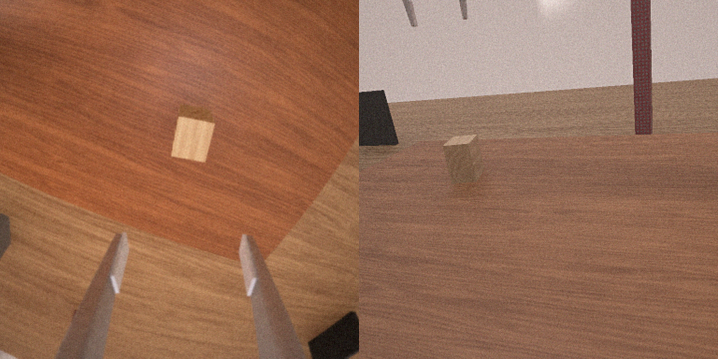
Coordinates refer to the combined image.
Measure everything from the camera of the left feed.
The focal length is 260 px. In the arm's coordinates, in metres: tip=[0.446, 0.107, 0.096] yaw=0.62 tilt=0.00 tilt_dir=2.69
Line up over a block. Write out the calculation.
Block: pixel (192, 133)
Going straight down, the gripper lands at: (186, 136)
Error right in the image ≈ 0.008 m
Error up in the image ≈ 0.004 m
Image right, in the arm's axes = (cos(yaw), sin(yaw)) = (cos(0.62), sin(0.62)) = (0.814, 0.581)
Image up, in the arm's axes = (-sin(yaw), cos(yaw)) = (-0.581, 0.814)
Move = error right * image right + error up * image up = 0.008 * (0.814, 0.581) + 0.004 * (-0.581, 0.814) = (0.004, 0.008) m
Target = tip + move = (0.446, 0.107) + (0.004, 0.008) = (0.450, 0.115) m
Distance to move = sqrt(0.004^2 + 0.008^2) = 0.009 m
Already lined up (within 0.02 m)? 0.009 < 0.02, so yes
